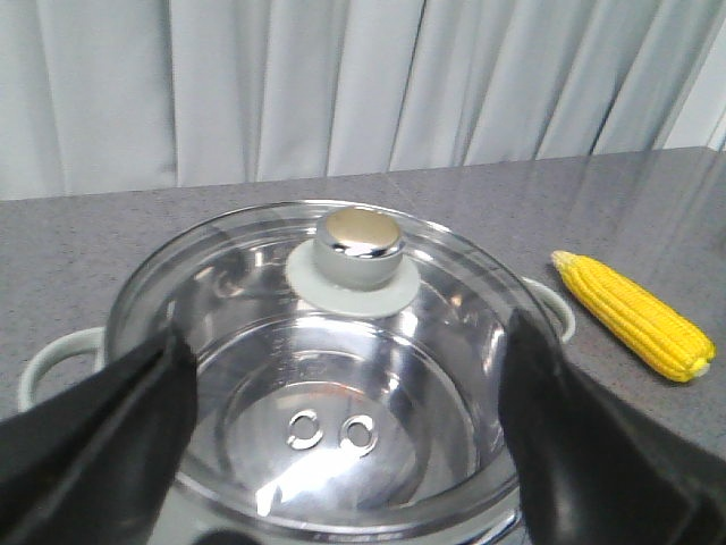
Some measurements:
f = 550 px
distance camera to the surface at (395, 244) - 26.8 centimeters
the surface at (126, 409) depth estimate - 8.4 centimeters
the surface at (501, 193) distance from viewpoint - 76.9 centimeters
